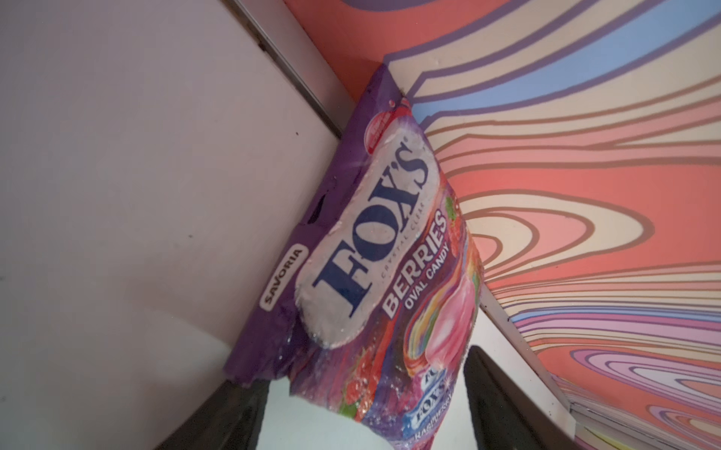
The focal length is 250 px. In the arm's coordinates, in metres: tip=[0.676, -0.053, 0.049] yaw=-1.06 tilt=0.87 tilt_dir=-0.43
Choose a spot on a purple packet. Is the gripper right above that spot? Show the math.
Purple packet: at (374, 249)
Going straight down, the gripper lands at: (355, 363)
Gap right in the picture: about 0.006 m
Gap up in the picture: about 0.040 m
Picture right, in the arm's axes = (cos(yaw), sin(yaw)) = (cos(-1.06), sin(-1.06)) = (0.489, -0.872)
Picture up, in the arm's axes = (-sin(yaw), cos(yaw)) = (0.872, 0.489)
Move = gap right * picture right + gap up * picture up = 0.006 * (0.489, -0.872) + 0.040 * (0.872, 0.489) = (0.038, 0.014) m
Goal = tip + move = (0.676, -0.053) + (0.038, 0.014) = (0.714, -0.039) m
Distance to move = sqrt(0.038^2 + 0.014^2) = 0.040 m
Lined up (within 0.02 m)? 0.040 >= 0.02, so no
